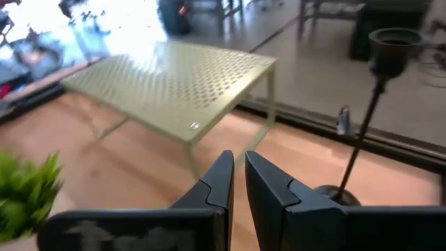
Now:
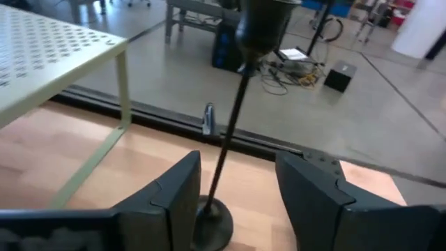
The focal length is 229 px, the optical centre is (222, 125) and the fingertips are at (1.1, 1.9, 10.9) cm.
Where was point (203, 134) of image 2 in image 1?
[338, 134]
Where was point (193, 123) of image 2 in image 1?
[328, 123]
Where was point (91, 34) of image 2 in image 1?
[252, 58]
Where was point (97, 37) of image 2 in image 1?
[256, 60]
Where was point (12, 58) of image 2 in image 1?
[208, 87]
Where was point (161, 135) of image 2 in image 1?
[299, 133]
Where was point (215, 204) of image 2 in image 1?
[346, 194]
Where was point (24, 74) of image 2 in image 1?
[215, 99]
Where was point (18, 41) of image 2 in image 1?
[207, 75]
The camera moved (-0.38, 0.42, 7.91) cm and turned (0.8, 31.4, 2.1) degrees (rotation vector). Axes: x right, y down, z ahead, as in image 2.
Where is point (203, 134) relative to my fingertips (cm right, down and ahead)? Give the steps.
Match in image 1: (338, 134)
Lens distortion: small
With the camera's turn undone = (338, 134) rotated by (-0.8, -31.4, -2.1) degrees = (204, 135)
Disparity in x = 204 - 203 = 1 px, too small to triangulate
Depth by eye ~ 34.6 cm
Right of the camera ~ -2.8 cm
Down from the camera ~ 1.5 cm
Offset = (right, down, depth) - fingertips = (-2.8, 1.5, 34.6) - (1.1, 1.9, 10.9) = (-3.9, -0.4, 23.7) cm
Is that point where the fingertips would close? no
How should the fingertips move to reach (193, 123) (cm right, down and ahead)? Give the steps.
Match in image 1: (328, 123)
Lens distortion: small
With the camera's turn undone = (328, 123) rotated by (-0.8, -31.4, -2.1) degrees = (196, 125)
Disparity in x = 196 - 193 = 3 px, too small to triangulate
Depth by eye ~ 37.0 cm
Right of the camera = (x - centre x) * depth / focal length = (193 - 222) * 37.0 / 229 = -4.7 cm
Down from the camera = (y - centre y) * depth / focal length = (123 - 125) * 37.0 / 229 = -0.3 cm
Offset = (right, down, depth) - fingertips = (-4.7, -0.3, 37.0) - (1.1, 1.9, 10.9) = (-5.8, -2.2, 26.1) cm
Is that point where the fingertips would close? no
